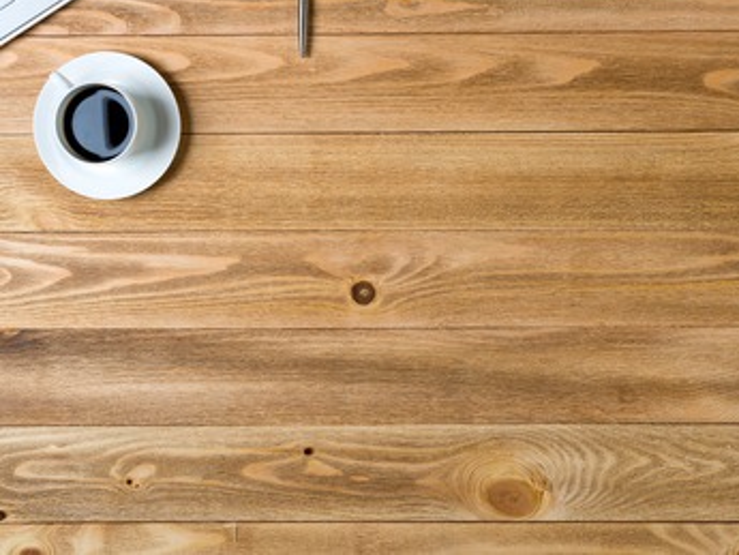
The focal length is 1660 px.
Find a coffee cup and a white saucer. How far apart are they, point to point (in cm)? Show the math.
Coffee cup: pixel (97, 121), depth ≈ 154.9 cm
White saucer: pixel (125, 166), depth ≈ 157.7 cm
Offset in the image plane ≈ 4.5 cm
Depth offset = 157.7 - 154.9 = 2.8 cm
Straight-line distance = sqrt(offset in the image plane^2 + depth offset^2) = sqrt(4.5^2 + 2.8^2) = 5.3 cm
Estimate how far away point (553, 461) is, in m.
1.61
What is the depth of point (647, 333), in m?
1.61
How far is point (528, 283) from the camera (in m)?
1.61
